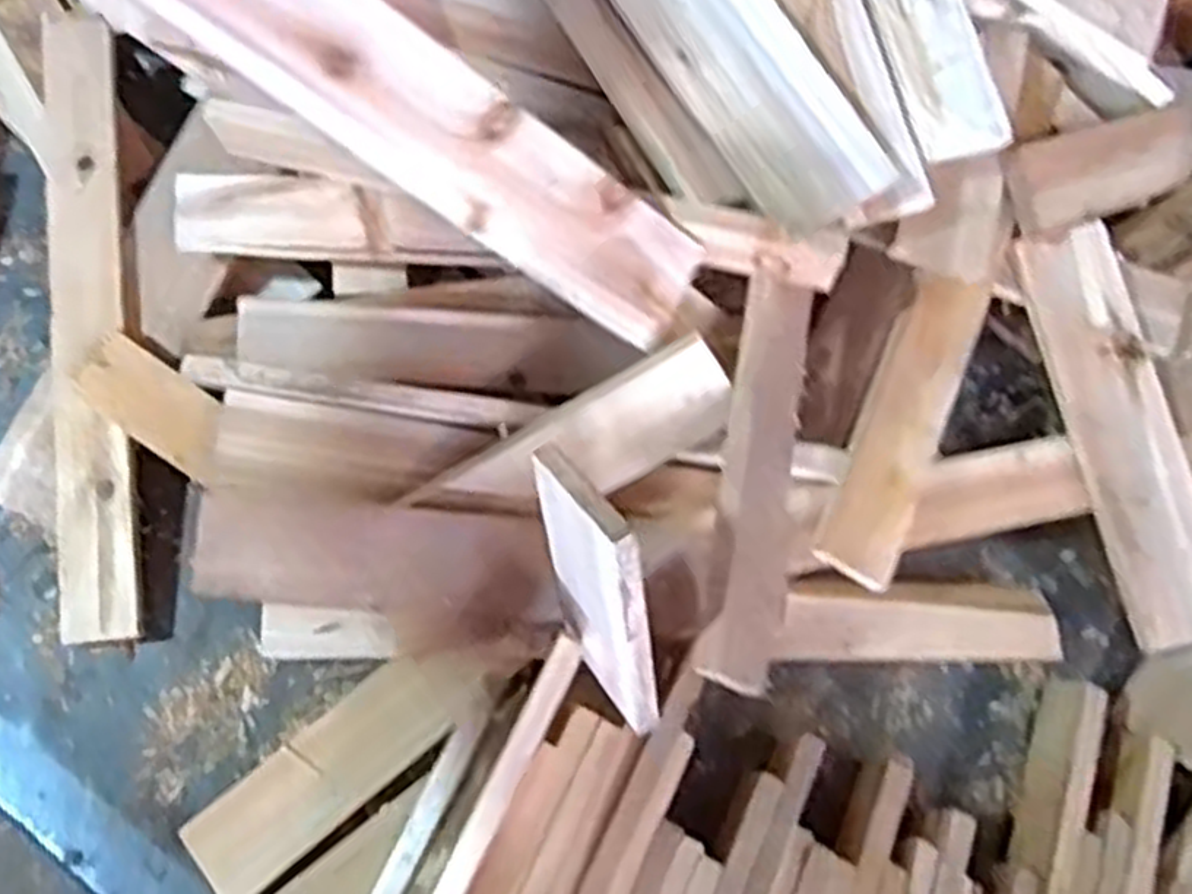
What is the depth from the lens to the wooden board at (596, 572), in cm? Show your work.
Opposite edges: (574, 466), (628, 725)
Actual size parallel to the image plane ≈ 13.9 cm
Size in pixels = √((628 − 574)² + (725 − 466)²) = 265 px
Focal length ≈ 1040 px
Depth = focal length × actual size / size in pixels = 1040 × 13.9 / 265 = 54.6 cm
